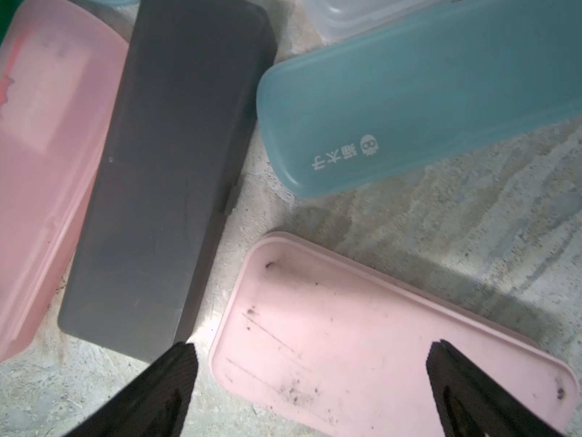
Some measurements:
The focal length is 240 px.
* **the teal pencil case at (442,94) observed depth (cm):** 13.6
* **the spot at (104,287) observed depth (cm):** 14.8
* **the spot at (307,253) observed depth (cm):** 13.7
* **the spot at (113,156) observed depth (cm):** 14.3
* **the spot at (133,50) observed depth (cm):** 13.9
* **the spot at (538,189) observed depth (cm):** 14.9
* **distance the spot at (473,189) to the teal pencil case at (442,94) (cm):** 6.0
* **measured depth of the spot at (160,99) (cm):** 14.0
